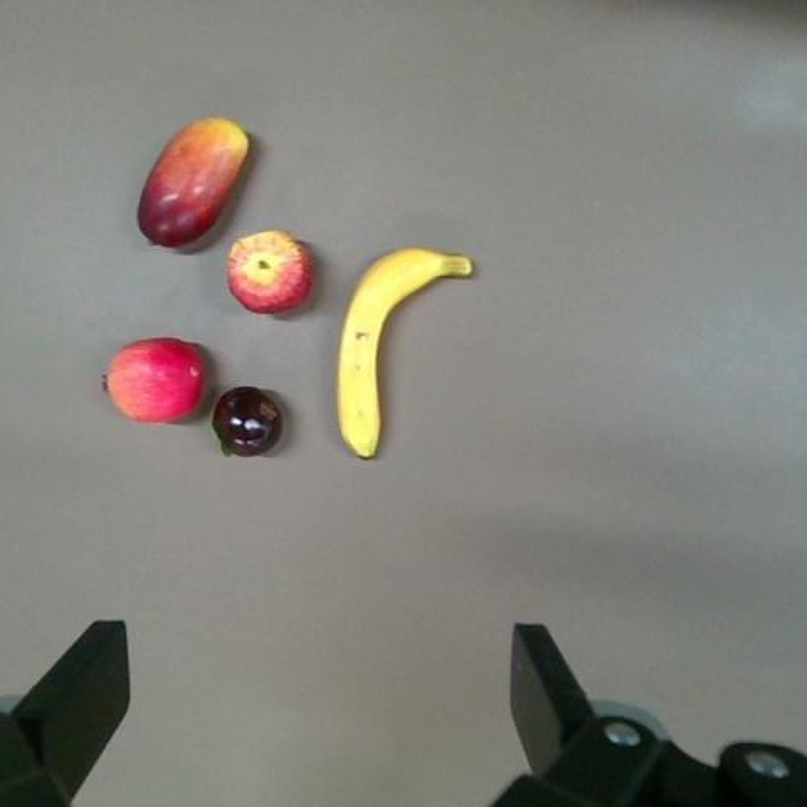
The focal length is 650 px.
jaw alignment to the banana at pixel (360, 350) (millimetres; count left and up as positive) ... [-10, 79]
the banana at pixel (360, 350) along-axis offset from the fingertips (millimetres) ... 388
